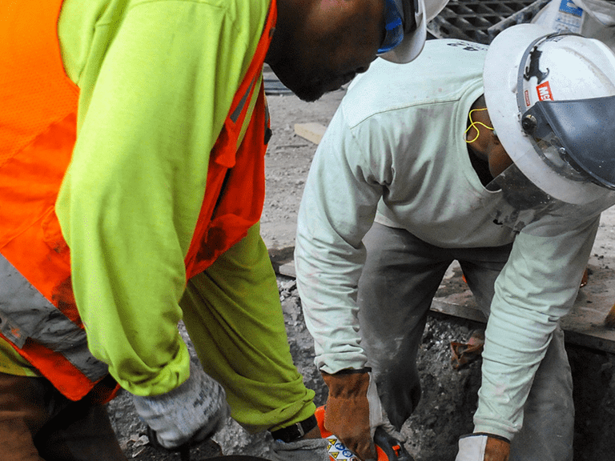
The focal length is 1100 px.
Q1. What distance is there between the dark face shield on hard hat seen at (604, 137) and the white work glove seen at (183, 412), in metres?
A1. Approx. 0.8m

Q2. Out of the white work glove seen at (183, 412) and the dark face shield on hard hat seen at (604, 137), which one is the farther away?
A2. The dark face shield on hard hat

